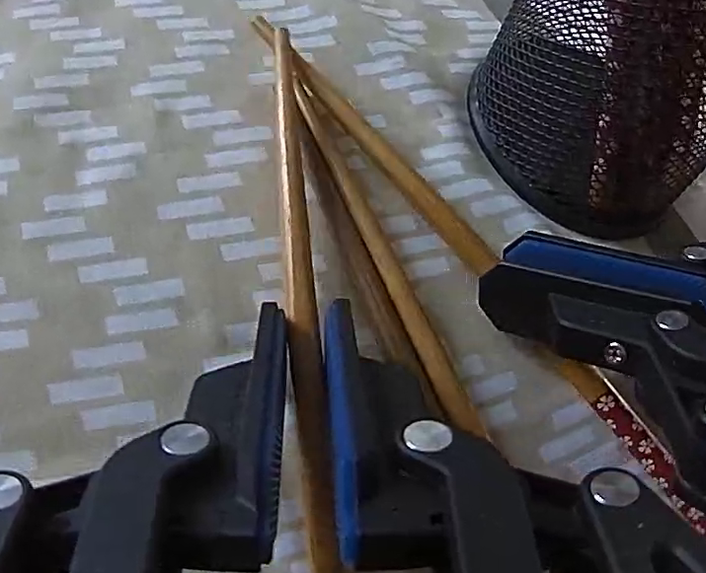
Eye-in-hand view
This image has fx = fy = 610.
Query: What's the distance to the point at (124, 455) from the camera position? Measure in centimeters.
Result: 7.9 cm
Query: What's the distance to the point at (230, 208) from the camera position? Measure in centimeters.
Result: 14.9 cm
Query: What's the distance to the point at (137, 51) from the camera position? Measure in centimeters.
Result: 16.4 cm
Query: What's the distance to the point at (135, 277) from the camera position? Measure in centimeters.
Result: 13.5 cm
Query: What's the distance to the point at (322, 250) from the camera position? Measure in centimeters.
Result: 15.0 cm
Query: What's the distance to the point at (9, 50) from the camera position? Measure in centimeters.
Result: 15.2 cm
